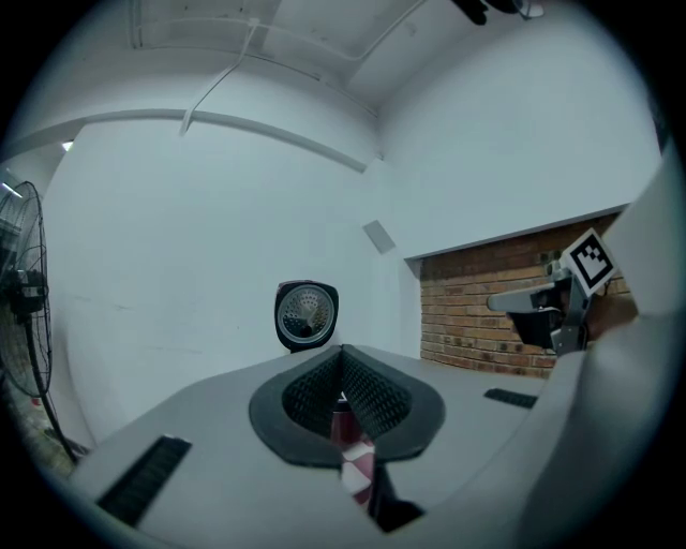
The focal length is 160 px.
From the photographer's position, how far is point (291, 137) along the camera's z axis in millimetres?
823

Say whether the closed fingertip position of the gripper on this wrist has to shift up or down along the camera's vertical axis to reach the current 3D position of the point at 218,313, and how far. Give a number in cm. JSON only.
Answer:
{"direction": "down", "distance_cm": 12.9}

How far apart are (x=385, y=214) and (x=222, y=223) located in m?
0.89

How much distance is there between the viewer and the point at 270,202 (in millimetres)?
761

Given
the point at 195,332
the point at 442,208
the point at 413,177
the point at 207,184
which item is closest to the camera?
the point at 195,332

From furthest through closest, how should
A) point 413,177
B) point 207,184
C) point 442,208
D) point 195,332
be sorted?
1. point 413,177
2. point 442,208
3. point 207,184
4. point 195,332

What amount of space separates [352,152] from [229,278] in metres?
1.13

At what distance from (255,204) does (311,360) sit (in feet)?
2.77

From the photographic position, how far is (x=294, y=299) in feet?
1.91

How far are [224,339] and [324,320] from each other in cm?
44.5

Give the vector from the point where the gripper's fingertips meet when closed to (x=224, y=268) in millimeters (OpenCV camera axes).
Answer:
(-516, -63, 510)

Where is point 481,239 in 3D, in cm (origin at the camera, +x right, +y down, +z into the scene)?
(64.4, -14.3, 59.6)

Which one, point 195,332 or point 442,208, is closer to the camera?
point 195,332

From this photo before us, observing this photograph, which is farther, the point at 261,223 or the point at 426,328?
the point at 426,328

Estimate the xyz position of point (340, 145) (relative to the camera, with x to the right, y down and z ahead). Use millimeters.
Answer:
(-4, -891, 979)

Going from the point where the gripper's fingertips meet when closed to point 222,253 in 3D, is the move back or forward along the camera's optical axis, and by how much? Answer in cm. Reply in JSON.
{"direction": "forward", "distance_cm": 51.0}

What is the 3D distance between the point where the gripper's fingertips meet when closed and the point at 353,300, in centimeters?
84.1

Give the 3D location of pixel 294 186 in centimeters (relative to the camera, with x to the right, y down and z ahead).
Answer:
(-26.4, -48.2, 83.9)

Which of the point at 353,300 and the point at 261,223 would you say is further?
the point at 353,300

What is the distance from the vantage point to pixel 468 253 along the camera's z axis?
30.20 inches

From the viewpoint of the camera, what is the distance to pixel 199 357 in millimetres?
506

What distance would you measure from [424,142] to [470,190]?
20.01 inches

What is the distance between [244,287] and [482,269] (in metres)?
1.18

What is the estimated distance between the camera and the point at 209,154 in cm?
59.6

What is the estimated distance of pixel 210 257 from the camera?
0.59 m

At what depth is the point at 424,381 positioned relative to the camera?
0.201ft

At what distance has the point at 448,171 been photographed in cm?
72.0
